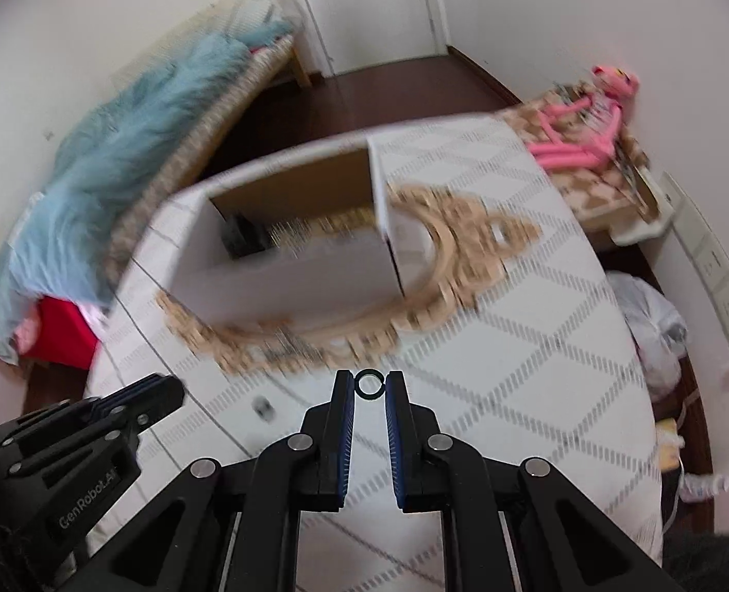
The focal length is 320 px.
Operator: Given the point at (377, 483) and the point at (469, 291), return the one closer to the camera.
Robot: the point at (377, 483)
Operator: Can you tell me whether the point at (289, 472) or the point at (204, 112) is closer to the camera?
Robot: the point at (289, 472)
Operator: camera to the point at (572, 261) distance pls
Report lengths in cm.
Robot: 21.8 centimetres
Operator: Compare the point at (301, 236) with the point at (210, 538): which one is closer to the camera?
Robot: the point at (210, 538)
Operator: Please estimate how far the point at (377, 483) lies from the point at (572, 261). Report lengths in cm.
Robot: 22.2 centimetres
